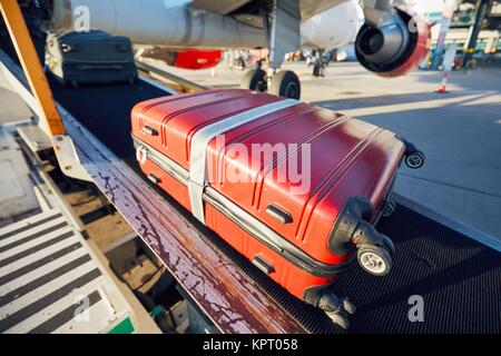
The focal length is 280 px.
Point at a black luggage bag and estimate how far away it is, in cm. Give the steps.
Position in the image: (90, 58)
Endpoints: (46, 53), (134, 63)
Span in pixels = sqrt((134 - 46)^2 + (63 - 53)^2) = 89 px
Real span ≈ 48.7 cm
Depth = focal length * real span / span in pixels = 280 * 48.7 / 89 = 153.2 cm
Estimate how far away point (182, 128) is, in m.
0.731
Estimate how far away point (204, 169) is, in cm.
68.3
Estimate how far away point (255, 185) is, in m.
0.601
